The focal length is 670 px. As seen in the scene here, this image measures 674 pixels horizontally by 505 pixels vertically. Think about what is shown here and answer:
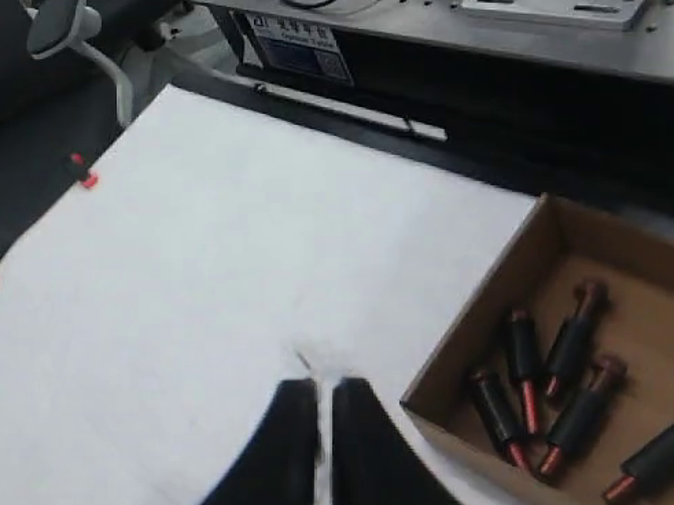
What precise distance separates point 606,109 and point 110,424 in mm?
399

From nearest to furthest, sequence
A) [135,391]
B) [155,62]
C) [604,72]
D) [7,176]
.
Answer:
[604,72] → [135,391] → [7,176] → [155,62]

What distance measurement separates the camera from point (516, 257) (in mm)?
384

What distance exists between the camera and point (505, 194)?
46.6 cm

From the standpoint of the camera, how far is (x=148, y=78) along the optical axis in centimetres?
183.9

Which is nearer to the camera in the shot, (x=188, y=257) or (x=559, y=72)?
(x=559, y=72)

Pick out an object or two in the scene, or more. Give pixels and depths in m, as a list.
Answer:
- cardboard box (658, 323): 0.373 m

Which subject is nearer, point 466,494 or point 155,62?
point 466,494

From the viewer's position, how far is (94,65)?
1473 mm

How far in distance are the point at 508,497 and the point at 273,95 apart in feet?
1.42

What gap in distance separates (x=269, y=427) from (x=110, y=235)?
1.799 feet

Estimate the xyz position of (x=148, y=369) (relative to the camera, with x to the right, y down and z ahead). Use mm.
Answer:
(-139, 87, 494)

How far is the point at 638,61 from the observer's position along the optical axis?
1.337 feet

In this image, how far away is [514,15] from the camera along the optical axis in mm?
469

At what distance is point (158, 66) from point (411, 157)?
4.964ft

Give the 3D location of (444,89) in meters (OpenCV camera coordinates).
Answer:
(0.085, -0.130, 0.538)

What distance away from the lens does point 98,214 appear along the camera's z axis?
633mm

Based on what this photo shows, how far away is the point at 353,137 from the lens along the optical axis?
0.56 metres
